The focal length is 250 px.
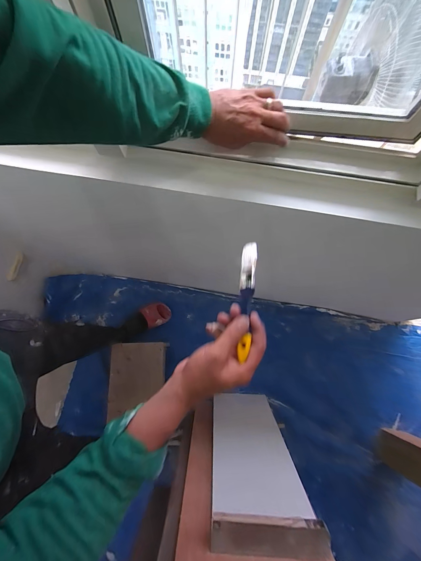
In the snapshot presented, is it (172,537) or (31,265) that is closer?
(172,537)

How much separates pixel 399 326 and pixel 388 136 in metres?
1.183

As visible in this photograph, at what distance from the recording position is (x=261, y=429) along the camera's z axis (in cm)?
100.0

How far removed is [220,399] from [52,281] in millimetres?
1004

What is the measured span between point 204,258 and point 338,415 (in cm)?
98.4

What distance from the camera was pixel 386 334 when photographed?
130.0 cm

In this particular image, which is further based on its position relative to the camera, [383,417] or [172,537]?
[383,417]

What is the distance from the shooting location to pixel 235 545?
55.9cm

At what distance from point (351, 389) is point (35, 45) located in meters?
1.519

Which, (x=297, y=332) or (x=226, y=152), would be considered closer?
(x=226, y=152)

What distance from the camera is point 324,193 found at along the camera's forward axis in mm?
504

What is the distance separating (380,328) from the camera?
130.7cm

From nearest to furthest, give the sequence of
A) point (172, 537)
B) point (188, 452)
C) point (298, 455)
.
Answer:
point (172, 537), point (188, 452), point (298, 455)

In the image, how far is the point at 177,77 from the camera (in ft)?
1.103

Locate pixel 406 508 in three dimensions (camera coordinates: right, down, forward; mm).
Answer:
(880, 1026, 1145)

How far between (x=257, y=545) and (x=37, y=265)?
1326 millimetres

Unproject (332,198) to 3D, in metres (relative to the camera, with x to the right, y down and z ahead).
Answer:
(0.243, -0.164, 0.508)

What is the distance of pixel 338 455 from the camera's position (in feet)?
3.758

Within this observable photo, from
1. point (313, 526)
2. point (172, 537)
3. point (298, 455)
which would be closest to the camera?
point (313, 526)

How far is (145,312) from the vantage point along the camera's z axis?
1293mm

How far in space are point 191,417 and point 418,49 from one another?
1.444 m

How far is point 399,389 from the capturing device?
4.053 ft

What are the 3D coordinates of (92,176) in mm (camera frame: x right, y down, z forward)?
(-235, -207, 506)
